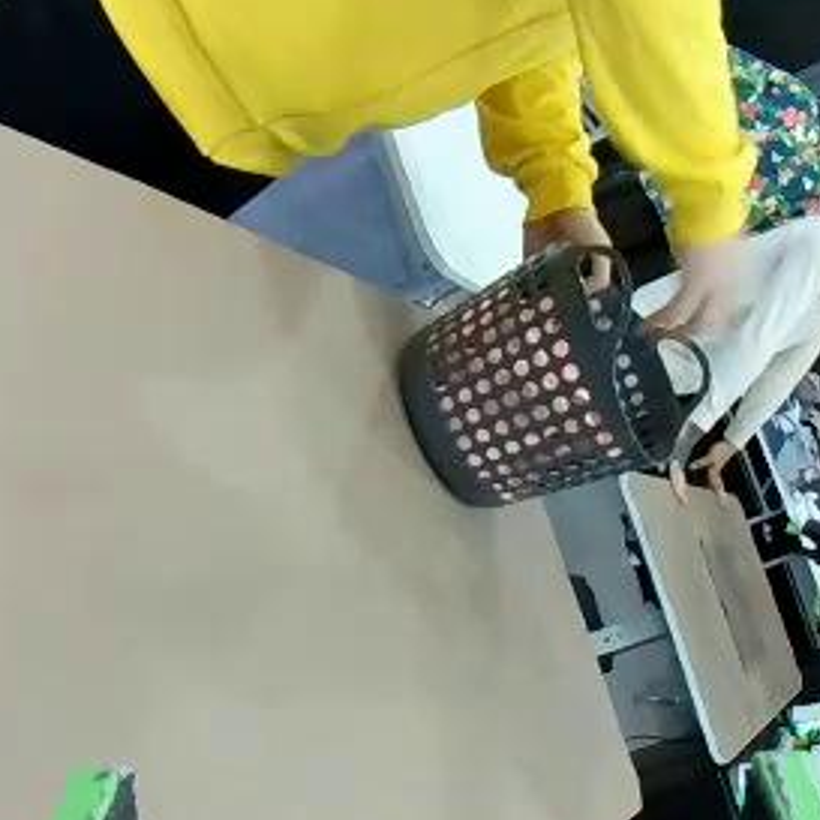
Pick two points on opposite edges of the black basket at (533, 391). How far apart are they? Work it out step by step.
Physical size ~ 19.6 cm
Edge pixels: (491, 286), (576, 482)
Size in the image = sqrt((576 - 491)**2 + (482 - 286)**2) = 214 px
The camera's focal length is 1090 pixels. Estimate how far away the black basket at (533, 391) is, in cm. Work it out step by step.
Distance = focal length * physical size / size in the image = 1090 * 19.6 / 214 = 99.8 cm
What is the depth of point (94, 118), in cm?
80.0
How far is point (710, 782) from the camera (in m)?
2.063
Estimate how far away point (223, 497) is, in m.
0.718
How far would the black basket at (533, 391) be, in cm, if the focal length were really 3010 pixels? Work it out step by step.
Distance = focal length * physical size / size in the image = 3010 * 19.6 / 214 = 275.7 cm
